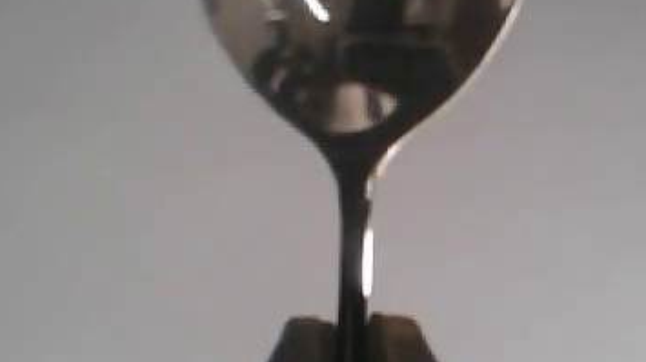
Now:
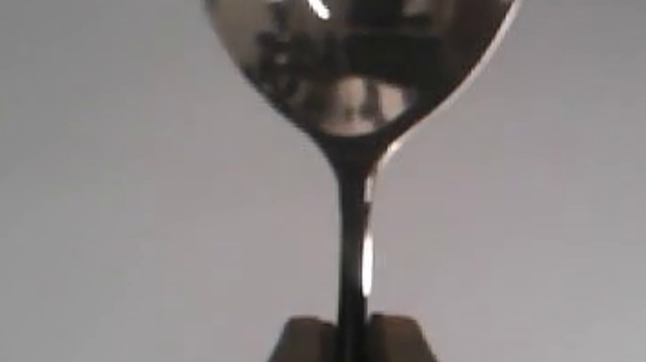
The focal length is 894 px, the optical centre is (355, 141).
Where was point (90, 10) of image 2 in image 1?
out of view
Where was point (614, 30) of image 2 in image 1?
out of view
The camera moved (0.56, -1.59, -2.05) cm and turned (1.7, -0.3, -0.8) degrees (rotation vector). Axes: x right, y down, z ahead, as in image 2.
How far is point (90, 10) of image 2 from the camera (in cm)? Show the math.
Match in image 1: out of view, so can't triangulate
Depth ≈ 64.0 cm
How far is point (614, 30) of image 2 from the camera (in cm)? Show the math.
Match in image 1: out of view, so can't triangulate
Depth ≈ 64.5 cm
